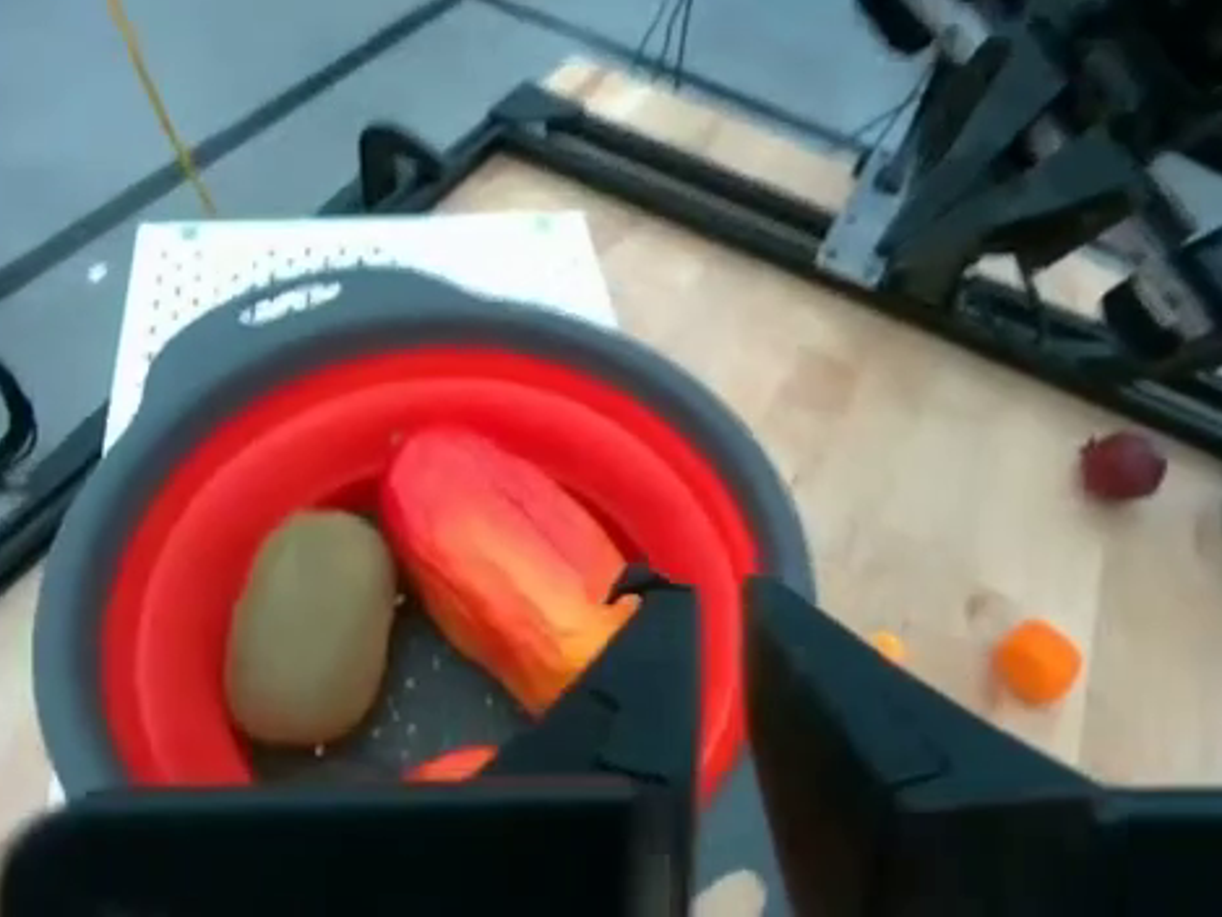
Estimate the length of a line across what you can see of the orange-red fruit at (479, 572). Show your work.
Physical size ≈ 5.8 cm
Edge pixels: (433, 619), (563, 488)
Apparent size = √((563 - 433)² + (619 - 488)²) = 185 px
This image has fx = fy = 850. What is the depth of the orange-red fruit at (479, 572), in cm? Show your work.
Depth = focal length × physical size / apparent size = 850 × 5.8 / 185 = 26.6 cm
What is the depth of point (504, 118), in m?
0.70
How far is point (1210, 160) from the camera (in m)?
0.84
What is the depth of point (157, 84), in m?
2.08
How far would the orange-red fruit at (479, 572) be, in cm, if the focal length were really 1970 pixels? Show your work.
Depth = focal length × physical size / apparent size = 1970 × 5.8 / 185 = 61.8 cm
